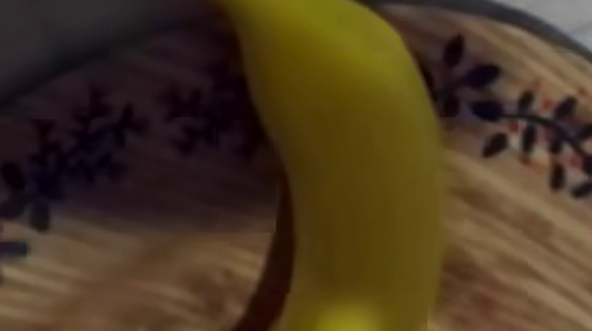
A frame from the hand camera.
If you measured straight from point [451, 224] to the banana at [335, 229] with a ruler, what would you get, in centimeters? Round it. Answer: Estimated: 5 centimeters.
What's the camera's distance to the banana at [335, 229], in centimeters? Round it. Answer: Roughly 16 centimeters.
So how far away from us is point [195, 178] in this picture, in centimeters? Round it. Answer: Around 17 centimeters.
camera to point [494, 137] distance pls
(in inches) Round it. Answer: It's about 7 inches away.
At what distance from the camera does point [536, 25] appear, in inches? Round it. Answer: Looks like 7 inches.
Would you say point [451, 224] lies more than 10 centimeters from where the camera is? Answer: Yes
